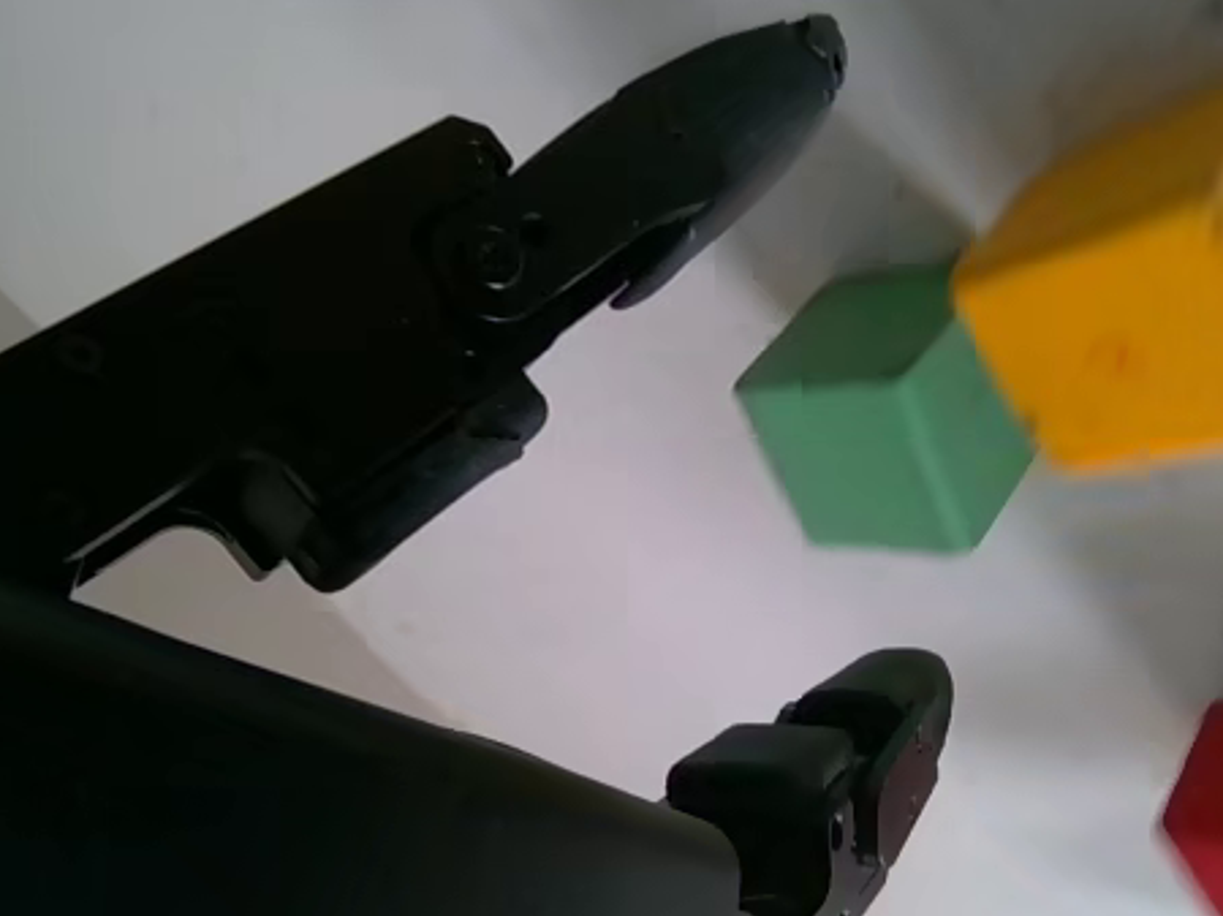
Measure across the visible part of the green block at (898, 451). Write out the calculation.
Actual size ≈ 7.1 cm
Endpoints: (822, 291), (945, 549)
Apparent size = sqrt((945 - 822)^2 + (549 - 291)^2) = 286 px
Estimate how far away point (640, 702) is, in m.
0.513
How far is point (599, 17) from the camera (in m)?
0.257
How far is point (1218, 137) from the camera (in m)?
0.169
